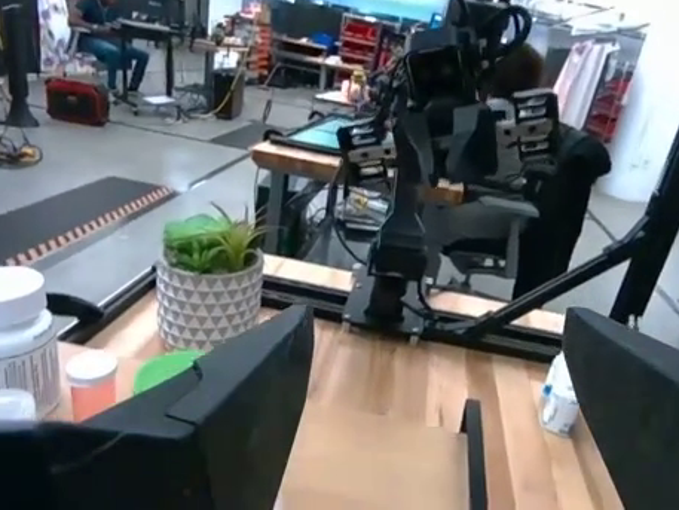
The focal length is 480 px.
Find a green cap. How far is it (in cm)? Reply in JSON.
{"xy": [158, 363], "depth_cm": 24.6}
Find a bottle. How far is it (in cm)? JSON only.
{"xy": [89, 369], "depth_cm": 28.0}
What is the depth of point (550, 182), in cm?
184.5
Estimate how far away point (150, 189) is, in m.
3.40
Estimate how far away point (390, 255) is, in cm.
71.5
